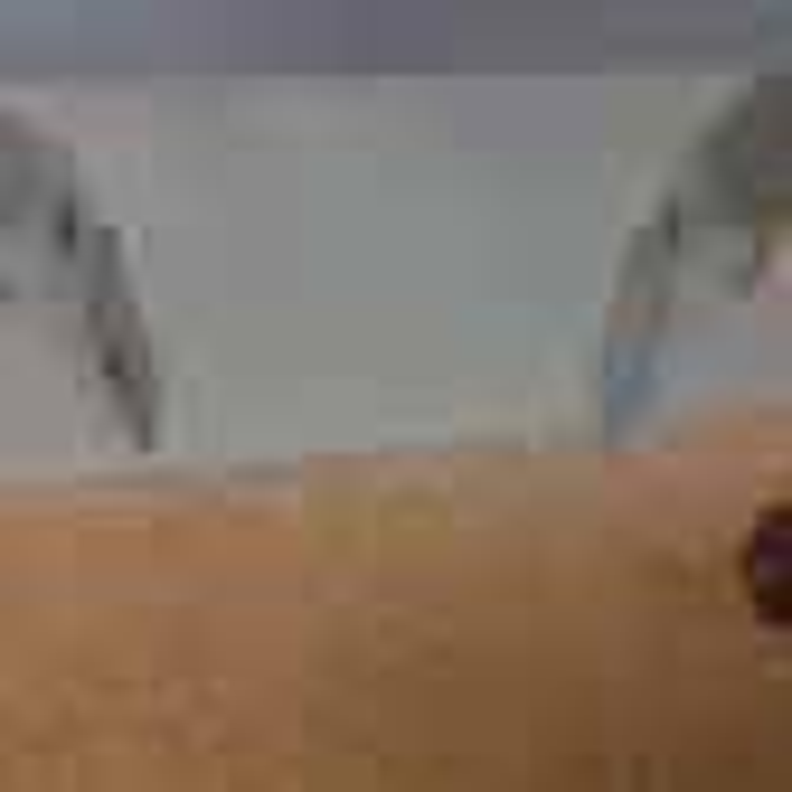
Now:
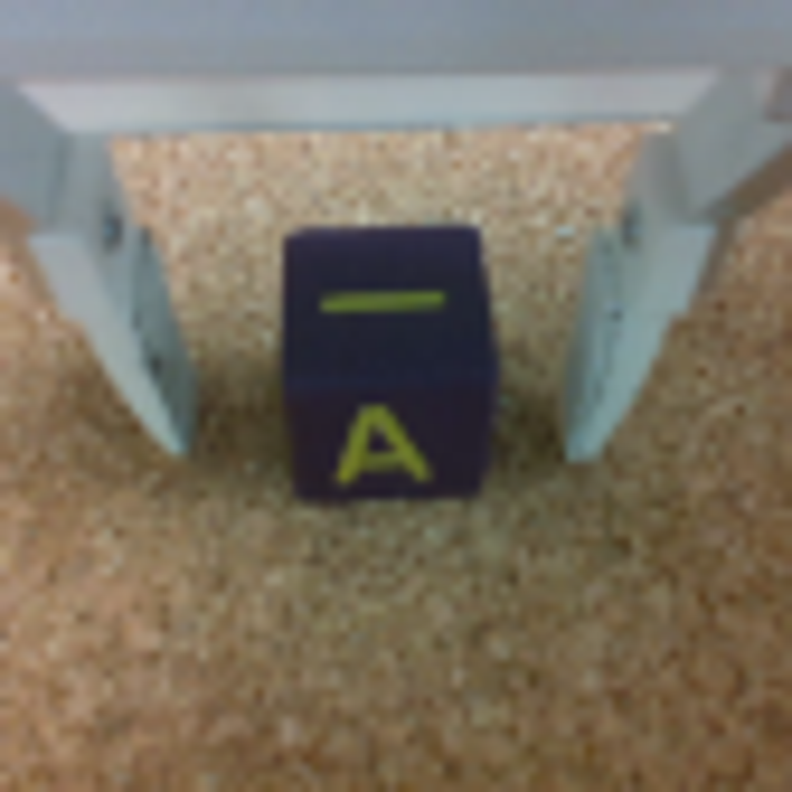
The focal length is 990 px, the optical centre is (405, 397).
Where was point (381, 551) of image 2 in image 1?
out of view
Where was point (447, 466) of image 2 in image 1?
out of view
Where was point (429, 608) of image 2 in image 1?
out of view
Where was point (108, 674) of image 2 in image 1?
[725, 716]
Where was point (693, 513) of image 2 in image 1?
out of view
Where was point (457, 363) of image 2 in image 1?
out of view
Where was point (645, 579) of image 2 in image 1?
out of view
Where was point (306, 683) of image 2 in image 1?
out of view
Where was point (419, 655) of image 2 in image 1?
out of view
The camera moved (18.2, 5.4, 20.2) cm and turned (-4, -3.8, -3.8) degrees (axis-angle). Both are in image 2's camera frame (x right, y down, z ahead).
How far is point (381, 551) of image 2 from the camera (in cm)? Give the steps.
Same point in image 1: out of view, so can't triangulate
Depth by eye ≈ 17.7 cm
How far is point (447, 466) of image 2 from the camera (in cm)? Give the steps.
Same point in image 1: out of view, so can't triangulate
Depth by eye ≈ 17.4 cm
